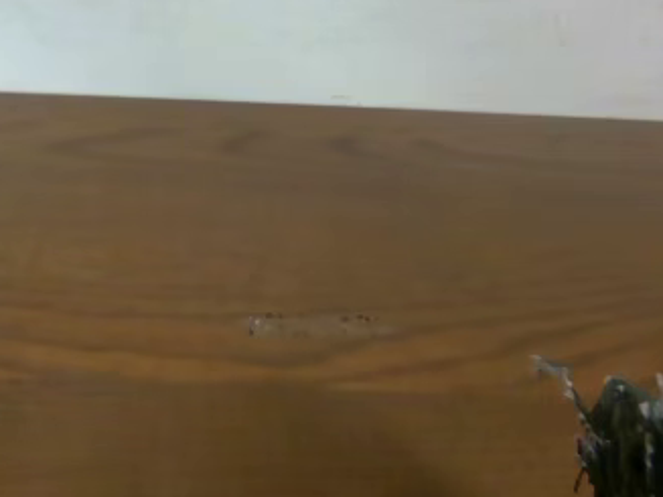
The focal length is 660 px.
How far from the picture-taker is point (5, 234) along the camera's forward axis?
39.8cm

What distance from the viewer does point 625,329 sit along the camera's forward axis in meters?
0.398

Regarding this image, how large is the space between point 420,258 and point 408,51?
24.7 centimetres

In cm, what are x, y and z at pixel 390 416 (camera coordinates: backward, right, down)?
(-32.1, 2.6, 7.9)

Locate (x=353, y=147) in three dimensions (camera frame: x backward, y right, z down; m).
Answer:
(-0.552, 0.017, -0.085)

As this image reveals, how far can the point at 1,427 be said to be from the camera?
28.4 centimetres

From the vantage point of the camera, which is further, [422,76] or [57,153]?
[422,76]

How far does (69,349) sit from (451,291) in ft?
0.727

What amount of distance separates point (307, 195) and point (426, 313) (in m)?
0.138

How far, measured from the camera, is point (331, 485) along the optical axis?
28.6 centimetres

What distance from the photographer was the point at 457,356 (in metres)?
0.362

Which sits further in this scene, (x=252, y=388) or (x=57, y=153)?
(x=57, y=153)

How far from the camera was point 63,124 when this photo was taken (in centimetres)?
52.8

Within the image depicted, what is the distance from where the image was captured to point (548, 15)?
596 mm

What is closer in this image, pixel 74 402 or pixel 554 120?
pixel 74 402

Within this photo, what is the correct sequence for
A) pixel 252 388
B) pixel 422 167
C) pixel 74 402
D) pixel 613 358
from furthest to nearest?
pixel 422 167 → pixel 613 358 → pixel 252 388 → pixel 74 402

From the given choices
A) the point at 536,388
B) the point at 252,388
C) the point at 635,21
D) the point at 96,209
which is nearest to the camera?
the point at 252,388

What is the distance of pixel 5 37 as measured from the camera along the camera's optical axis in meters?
0.540

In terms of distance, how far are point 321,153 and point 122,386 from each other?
281 millimetres

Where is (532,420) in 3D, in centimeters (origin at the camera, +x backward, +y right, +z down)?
(-33.2, 9.4, 8.1)

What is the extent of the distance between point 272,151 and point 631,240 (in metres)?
0.266

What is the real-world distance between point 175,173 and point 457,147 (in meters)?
0.241

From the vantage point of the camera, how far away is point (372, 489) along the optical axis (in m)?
0.288
